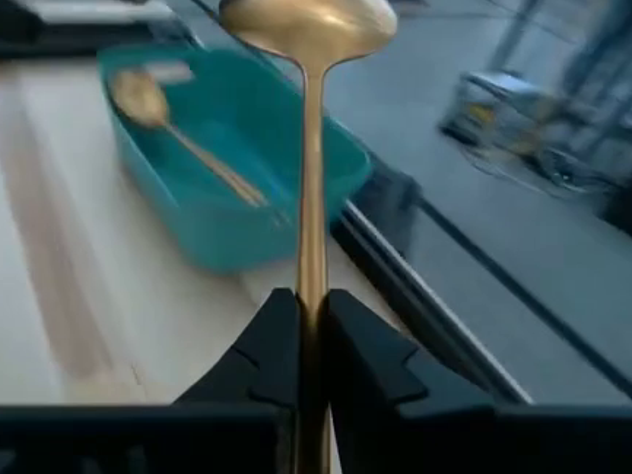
- Estimate how far from the lens pixel [221, 257] is. Use mm.
- About 322 millimeters.
- Estimate the distance between the camera and pixel [486, 91]. Use mm.
- About 2926 millimeters.
- If I drew a straight line from pixel [413, 10] to pixel [151, 113], how long would it be? Use mm.
- About 4302 millimeters.
- Is pixel [505, 216] further away from the camera than pixel [10, 113]?
- Yes.
